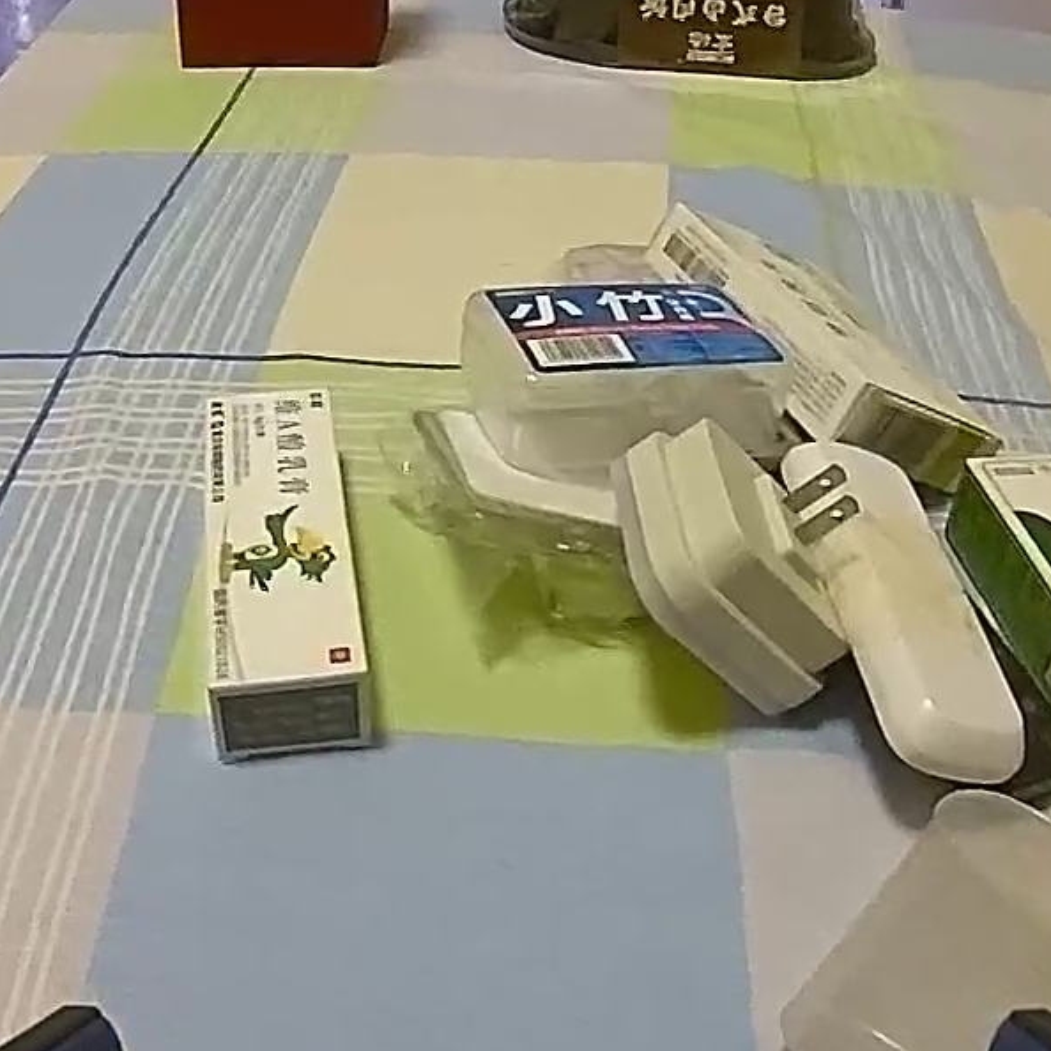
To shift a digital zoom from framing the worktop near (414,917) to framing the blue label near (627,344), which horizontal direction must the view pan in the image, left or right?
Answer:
Right
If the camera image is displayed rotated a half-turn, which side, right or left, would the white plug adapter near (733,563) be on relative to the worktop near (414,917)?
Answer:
Left
